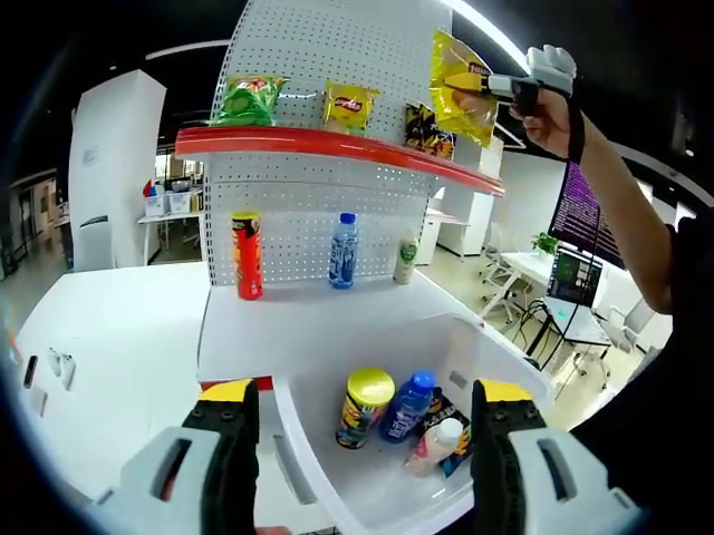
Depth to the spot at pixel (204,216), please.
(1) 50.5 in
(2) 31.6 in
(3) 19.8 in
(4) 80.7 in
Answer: 3
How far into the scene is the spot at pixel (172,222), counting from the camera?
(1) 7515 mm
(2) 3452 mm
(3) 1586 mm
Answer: 2
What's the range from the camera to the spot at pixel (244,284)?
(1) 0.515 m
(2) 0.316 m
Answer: 1
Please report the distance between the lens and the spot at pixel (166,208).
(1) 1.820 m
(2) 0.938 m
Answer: 1
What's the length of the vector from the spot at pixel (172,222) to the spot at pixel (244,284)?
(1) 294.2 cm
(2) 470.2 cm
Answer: 2
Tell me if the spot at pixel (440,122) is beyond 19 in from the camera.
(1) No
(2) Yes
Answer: 1
